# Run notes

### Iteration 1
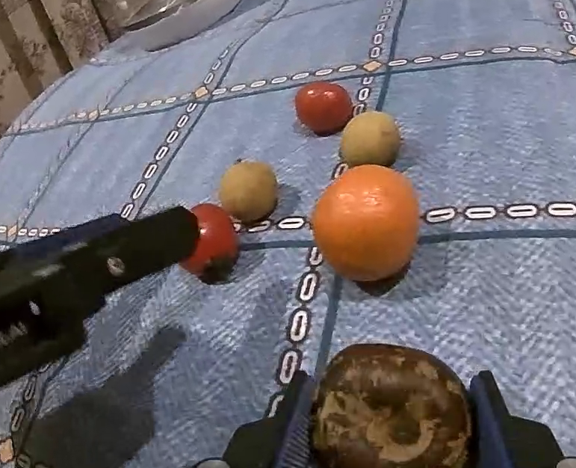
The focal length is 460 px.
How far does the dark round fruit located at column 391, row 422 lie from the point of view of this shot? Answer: About 10 centimetres.
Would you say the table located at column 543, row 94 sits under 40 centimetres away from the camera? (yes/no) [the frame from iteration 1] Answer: Yes.

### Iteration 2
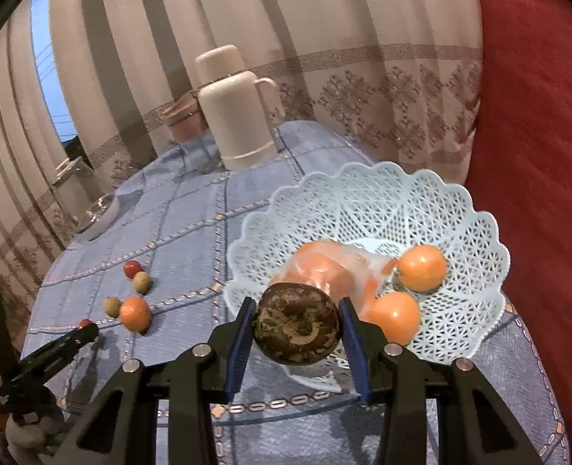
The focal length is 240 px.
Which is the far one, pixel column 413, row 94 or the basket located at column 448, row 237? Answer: Pixel column 413, row 94.

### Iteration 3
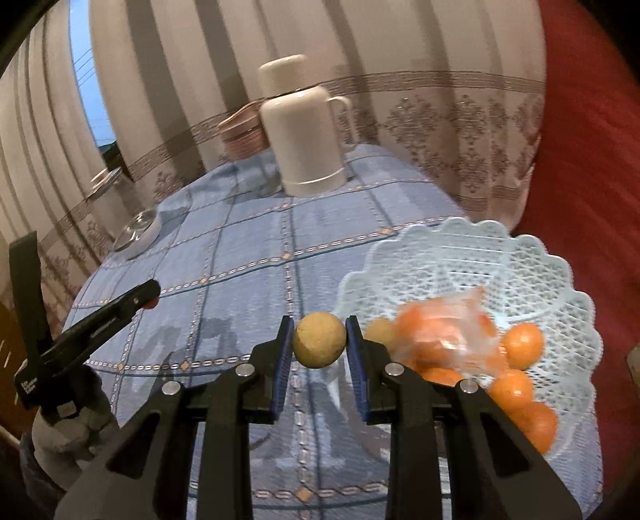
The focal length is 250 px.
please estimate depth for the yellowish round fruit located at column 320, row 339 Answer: About 11 centimetres.
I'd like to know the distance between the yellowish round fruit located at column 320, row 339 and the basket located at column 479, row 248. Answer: About 18 centimetres.
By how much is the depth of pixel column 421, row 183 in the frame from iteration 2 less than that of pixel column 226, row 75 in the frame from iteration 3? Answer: 24 centimetres.
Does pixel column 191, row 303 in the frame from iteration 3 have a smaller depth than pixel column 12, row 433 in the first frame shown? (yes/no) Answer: No.
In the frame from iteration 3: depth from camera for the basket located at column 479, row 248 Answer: About 20 centimetres.
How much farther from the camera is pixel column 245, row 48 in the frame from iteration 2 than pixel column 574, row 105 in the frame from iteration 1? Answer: 32 centimetres.
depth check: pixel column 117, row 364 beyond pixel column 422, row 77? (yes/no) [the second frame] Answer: No.
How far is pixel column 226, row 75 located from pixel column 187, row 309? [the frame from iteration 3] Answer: About 55 centimetres.
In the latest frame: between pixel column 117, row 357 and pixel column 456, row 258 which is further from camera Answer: Pixel column 117, row 357.
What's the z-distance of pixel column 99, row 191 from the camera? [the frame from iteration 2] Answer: About 55 centimetres.
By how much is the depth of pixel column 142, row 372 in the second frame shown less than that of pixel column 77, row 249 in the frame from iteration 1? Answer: 6 centimetres.
